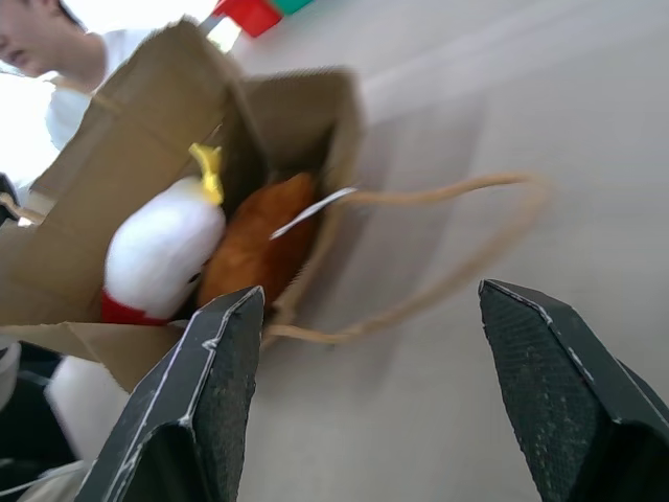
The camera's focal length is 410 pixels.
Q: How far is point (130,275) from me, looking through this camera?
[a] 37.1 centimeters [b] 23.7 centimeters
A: [b] 23.7 centimeters
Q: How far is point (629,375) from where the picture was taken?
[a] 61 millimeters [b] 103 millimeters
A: [a] 61 millimeters
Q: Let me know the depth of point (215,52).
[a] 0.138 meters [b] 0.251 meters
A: [b] 0.251 meters
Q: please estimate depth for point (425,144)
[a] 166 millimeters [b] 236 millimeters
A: [b] 236 millimeters
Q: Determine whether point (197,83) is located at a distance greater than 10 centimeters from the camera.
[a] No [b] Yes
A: [b] Yes
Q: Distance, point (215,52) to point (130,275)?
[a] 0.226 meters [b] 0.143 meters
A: [b] 0.143 meters
